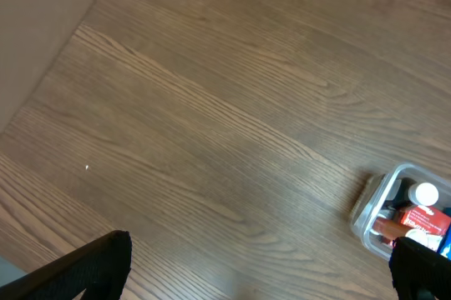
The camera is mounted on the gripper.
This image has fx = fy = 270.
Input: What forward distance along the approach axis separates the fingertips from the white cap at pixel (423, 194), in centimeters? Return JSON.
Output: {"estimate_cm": 21.6}
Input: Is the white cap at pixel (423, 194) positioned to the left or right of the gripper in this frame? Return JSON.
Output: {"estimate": "right"}
